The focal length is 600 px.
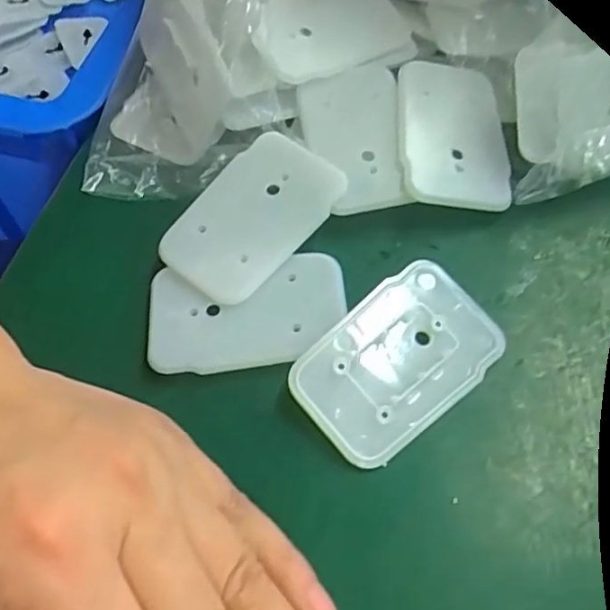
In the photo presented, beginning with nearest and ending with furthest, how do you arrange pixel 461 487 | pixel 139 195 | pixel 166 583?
pixel 166 583
pixel 461 487
pixel 139 195

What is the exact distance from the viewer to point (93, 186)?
0.248 m

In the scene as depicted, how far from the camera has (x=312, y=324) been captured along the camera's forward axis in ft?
0.675

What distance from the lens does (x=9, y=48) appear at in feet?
1.538

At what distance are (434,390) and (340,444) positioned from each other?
3.5 centimetres

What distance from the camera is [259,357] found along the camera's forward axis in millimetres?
202

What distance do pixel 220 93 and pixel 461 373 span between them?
0.142m

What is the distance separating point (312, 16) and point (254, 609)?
0.711 ft

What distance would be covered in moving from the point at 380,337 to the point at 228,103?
4.43 inches

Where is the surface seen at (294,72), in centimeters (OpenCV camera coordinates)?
(-0.4, -9.1, 23.7)

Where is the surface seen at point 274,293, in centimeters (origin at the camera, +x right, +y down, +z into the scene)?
(-1.1, -0.4, 21.2)

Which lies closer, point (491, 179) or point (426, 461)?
point (426, 461)

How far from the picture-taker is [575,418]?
0.632 ft

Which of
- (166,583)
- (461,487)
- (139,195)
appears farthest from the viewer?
(139,195)

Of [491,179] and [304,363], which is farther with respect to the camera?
[491,179]

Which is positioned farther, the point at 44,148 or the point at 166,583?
the point at 44,148

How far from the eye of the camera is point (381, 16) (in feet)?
0.830

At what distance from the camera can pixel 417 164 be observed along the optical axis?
223 millimetres

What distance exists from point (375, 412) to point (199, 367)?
6.0 cm

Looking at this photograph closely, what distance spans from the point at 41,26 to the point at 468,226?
412 millimetres

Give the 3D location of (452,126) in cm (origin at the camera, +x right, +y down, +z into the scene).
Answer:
(5.6, -6.8, 23.0)

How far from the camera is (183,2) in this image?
23.5cm

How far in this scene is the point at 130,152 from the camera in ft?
0.830
